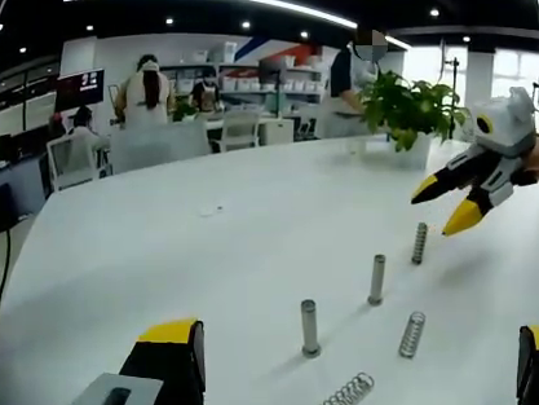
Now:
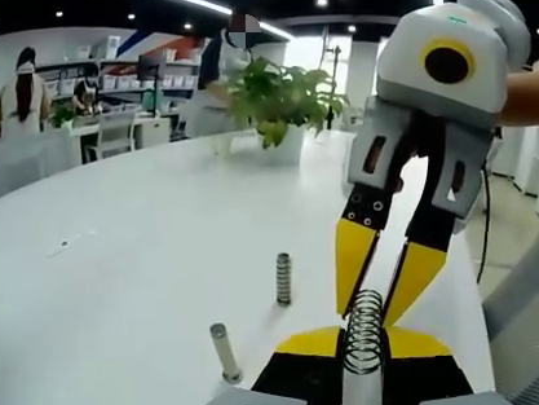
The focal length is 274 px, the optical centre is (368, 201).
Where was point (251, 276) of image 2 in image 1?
[391, 243]
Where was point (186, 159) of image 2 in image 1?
[322, 156]
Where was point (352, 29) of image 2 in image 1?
[467, 39]
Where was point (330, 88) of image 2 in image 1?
[451, 101]
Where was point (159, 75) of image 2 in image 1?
[281, 80]
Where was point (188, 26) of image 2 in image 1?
[304, 35]
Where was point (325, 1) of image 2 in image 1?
[437, 13]
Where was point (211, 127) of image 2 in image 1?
[340, 130]
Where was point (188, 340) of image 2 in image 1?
[340, 277]
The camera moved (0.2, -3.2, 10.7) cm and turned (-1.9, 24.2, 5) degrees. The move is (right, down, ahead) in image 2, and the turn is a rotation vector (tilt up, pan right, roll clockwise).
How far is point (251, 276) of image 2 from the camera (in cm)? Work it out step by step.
Match in image 1: (391, 243)
Lens distortion: too large to triangulate
Depth ≈ 28.9 cm
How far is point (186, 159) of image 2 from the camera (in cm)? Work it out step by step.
Match in image 1: (322, 156)
Lens distortion: too large to triangulate
Depth ≈ 75.9 cm
